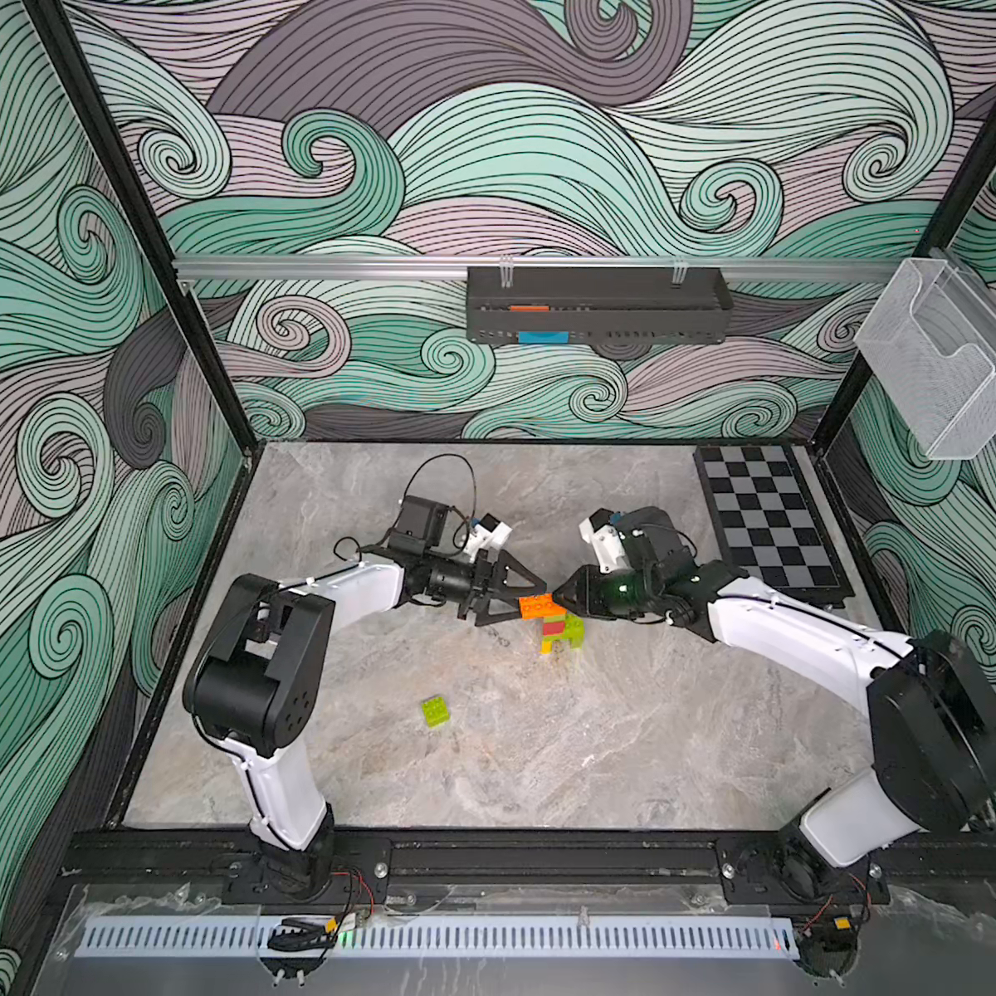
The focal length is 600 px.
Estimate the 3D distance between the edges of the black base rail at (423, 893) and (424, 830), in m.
0.069
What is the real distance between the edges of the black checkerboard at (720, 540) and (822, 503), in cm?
20.7
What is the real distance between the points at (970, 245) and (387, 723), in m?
1.101
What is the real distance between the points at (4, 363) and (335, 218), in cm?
48.2
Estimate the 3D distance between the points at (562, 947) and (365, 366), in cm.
95.4
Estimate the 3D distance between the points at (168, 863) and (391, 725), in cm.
31.4
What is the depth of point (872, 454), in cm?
111.6
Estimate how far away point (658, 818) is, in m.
0.795
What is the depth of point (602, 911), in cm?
72.5
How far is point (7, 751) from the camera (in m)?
0.678
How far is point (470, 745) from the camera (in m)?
0.853
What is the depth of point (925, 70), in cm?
77.8
